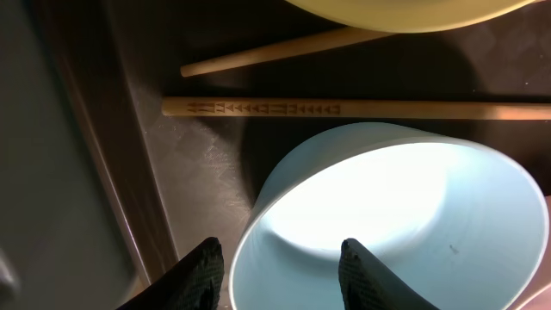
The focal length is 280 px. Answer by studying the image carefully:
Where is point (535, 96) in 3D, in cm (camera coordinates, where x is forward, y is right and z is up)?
(13.0, 12.1, 2.7)

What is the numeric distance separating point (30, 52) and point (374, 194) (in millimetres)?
148

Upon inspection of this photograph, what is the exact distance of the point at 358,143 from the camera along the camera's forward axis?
9.1 centimetres

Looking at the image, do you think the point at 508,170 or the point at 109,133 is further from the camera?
the point at 109,133

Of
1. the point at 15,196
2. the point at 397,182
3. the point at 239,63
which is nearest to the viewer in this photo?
the point at 15,196

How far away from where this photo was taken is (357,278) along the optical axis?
0.075 meters

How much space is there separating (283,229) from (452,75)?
0.106m

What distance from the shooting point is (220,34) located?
10.7 cm

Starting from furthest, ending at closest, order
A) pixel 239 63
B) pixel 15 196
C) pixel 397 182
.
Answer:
pixel 397 182 > pixel 239 63 > pixel 15 196

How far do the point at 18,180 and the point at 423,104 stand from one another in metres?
0.154

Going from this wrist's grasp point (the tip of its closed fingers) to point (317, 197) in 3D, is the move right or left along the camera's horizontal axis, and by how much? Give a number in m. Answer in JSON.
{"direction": "right", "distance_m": 0.020}

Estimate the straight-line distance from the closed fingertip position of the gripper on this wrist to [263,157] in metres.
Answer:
0.050

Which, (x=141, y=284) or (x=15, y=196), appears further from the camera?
(x=141, y=284)

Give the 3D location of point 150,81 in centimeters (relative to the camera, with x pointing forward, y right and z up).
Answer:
(11.3, -5.2, 3.0)

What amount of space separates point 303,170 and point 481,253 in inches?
3.86

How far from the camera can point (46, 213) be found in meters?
0.096

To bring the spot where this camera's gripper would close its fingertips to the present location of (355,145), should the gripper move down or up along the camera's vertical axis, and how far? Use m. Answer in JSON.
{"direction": "up", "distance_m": 0.037}

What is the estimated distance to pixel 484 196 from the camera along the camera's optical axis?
0.382 ft

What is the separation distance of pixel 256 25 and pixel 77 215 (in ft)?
0.336

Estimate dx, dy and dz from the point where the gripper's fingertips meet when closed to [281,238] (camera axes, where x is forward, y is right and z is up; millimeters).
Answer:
(50, 3, -9)

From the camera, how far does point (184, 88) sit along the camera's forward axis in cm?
11.5

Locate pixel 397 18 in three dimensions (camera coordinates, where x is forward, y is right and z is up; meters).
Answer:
(0.094, 0.041, 0.047)

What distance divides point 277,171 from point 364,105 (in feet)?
0.156

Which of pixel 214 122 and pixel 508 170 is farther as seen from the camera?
pixel 214 122

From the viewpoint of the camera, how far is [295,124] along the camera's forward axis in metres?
0.127

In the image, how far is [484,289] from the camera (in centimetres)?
12.2

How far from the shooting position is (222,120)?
123 millimetres
